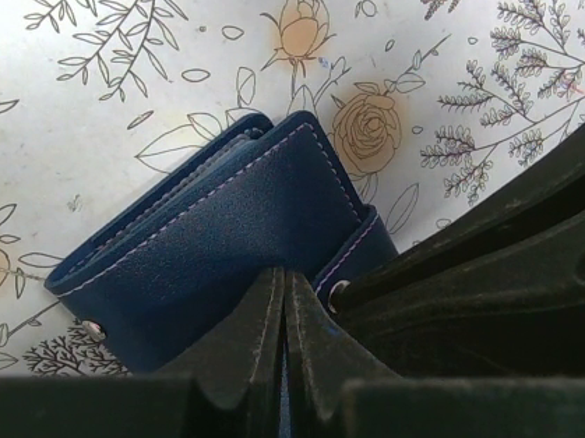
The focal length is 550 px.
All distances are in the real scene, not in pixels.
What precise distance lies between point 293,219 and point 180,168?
3.3 centimetres

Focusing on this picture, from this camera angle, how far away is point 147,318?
135 mm

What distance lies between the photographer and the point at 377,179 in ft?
0.591

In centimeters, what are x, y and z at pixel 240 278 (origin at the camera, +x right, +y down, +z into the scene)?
(-1.4, 1.6, 14.4)

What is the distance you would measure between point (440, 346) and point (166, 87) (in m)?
0.092

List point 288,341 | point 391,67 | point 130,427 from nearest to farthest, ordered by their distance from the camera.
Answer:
point 130,427 < point 288,341 < point 391,67

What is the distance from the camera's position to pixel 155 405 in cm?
3.3

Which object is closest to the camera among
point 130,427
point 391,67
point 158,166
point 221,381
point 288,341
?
point 130,427

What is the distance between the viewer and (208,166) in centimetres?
14.7

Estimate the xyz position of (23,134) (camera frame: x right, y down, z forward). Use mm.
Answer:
(-63, -20, 127)

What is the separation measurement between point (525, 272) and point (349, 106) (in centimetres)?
9.0

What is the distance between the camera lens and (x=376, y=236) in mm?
162

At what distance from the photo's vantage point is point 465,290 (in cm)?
10.5

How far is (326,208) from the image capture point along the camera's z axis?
0.152 metres

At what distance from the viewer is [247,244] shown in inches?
5.63

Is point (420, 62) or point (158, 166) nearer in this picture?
point (158, 166)

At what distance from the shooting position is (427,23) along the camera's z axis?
177mm

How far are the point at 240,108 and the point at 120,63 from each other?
34mm

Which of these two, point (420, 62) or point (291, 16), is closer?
point (291, 16)

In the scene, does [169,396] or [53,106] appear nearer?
[169,396]

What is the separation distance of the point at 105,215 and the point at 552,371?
109mm

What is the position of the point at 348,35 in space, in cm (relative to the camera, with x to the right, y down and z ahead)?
(1.7, -5.5, 16.4)
